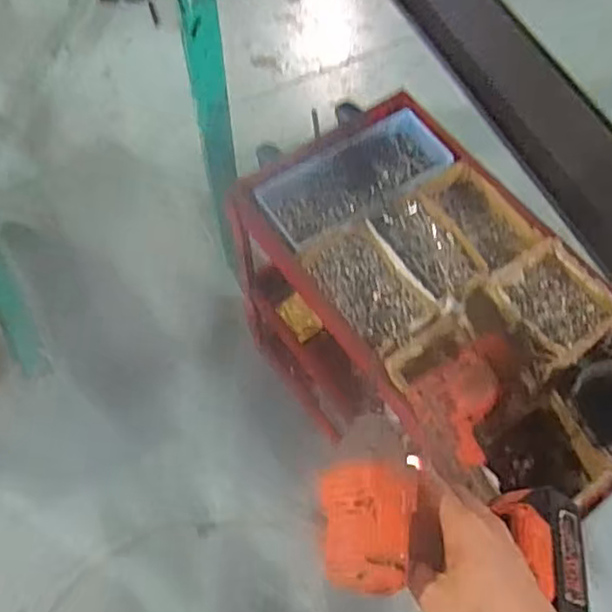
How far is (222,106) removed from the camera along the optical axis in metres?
1.148

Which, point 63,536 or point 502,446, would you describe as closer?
point 502,446

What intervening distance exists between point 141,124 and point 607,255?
5.099ft

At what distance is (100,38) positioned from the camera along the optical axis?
2.030 metres

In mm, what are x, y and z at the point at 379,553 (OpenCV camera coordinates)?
(50, 169, 434)

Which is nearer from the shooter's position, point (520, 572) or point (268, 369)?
point (520, 572)

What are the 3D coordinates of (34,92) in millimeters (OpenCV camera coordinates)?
(-826, -648, 1926)

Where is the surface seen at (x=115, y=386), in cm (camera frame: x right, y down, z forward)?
(-45.5, 19.3, 151.2)

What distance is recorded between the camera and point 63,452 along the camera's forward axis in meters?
1.445

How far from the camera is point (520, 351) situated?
0.827 metres

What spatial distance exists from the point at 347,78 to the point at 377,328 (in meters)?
1.418

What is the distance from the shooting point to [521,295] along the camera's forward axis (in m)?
0.926

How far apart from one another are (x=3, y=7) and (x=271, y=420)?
5.289 feet

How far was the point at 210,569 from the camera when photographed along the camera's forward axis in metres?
1.377

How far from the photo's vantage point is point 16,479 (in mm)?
1404

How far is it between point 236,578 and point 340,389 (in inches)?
20.60

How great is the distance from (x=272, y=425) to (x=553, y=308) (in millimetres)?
740

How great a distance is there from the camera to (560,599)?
0.513m

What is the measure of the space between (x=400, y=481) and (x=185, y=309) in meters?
1.241

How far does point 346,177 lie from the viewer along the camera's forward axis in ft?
3.290

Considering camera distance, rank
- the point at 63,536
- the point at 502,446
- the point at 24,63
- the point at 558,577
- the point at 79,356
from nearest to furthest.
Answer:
the point at 558,577, the point at 502,446, the point at 63,536, the point at 79,356, the point at 24,63

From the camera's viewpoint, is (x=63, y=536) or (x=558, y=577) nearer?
(x=558, y=577)

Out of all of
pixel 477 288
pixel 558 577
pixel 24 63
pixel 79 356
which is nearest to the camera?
pixel 558 577
